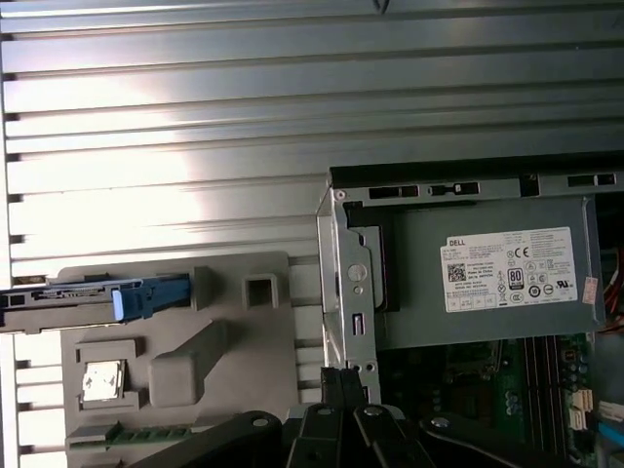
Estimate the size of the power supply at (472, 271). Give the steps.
Actual size ~ 11.8 cm
Edges: (398, 278), (598, 261)
Size in the image = sqrt((598 - 398)**2 + (278 - 261)**2) = 201 px
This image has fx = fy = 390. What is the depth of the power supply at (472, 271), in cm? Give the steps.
Distance = focal length * actual size / size in the image = 390 * 11.8 / 201 = 22.9 cm
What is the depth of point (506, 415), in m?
0.354
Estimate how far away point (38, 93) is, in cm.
37.2
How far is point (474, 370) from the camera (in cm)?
35.0
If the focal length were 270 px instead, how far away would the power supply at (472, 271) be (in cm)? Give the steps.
Distance = focal length * actual size / size in the image = 270 * 11.8 / 201 = 15.9 cm
